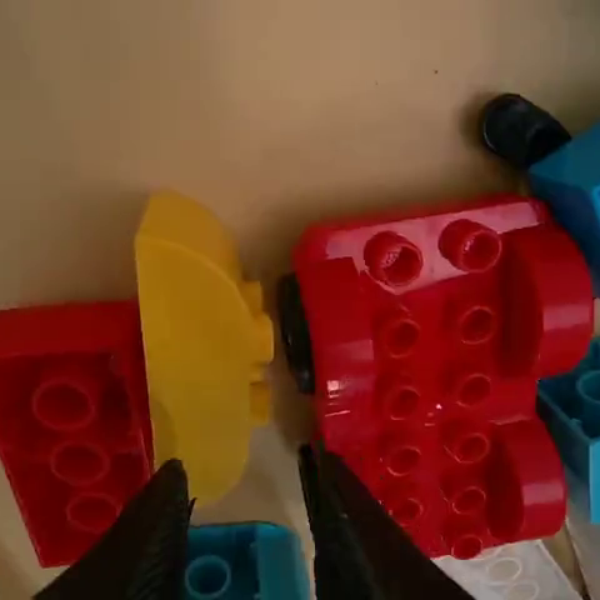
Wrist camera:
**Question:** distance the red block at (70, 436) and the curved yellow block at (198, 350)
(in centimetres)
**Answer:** 3 cm

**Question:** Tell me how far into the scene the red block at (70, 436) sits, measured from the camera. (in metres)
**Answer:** 0.10 m

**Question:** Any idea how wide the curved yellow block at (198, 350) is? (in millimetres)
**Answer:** 24 mm

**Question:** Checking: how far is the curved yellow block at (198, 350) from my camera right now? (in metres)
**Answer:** 0.09 m

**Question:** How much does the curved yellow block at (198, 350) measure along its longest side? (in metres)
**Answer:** 0.06 m

